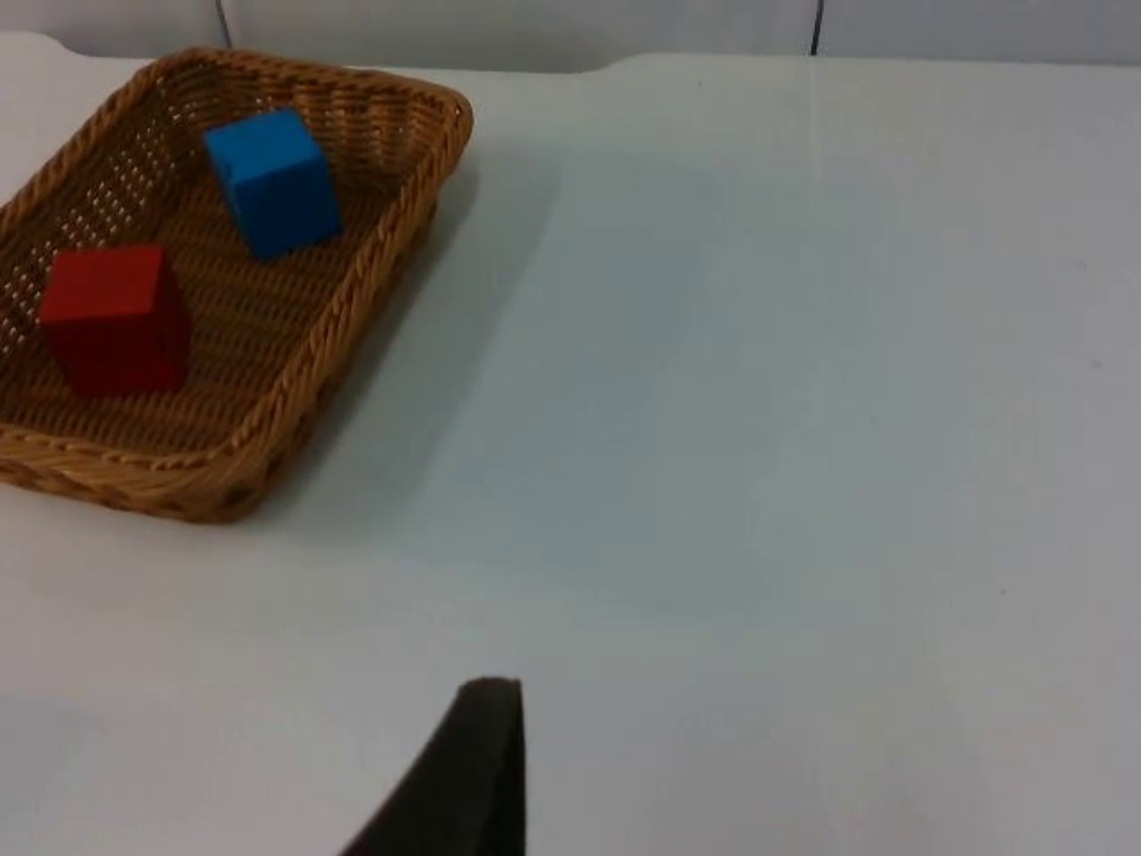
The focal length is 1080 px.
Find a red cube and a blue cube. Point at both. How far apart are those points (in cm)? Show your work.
Red cube: pixel (113, 311), depth: about 48.3 cm
Blue cube: pixel (271, 168), depth: about 54.8 cm
Difference in the image plane: about 9.6 cm
Depth difference = 54.8 - 48.3 = 6.5 cm
Distance = sqrt(difference in the image plane^2 + depth difference^2) = sqrt(9.6^2 + 6.5^2) = 11.6 cm
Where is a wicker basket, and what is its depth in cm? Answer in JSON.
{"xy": [259, 330], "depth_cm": 54.9}
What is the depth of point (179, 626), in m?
0.452
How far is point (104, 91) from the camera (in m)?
0.714
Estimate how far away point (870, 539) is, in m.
0.471
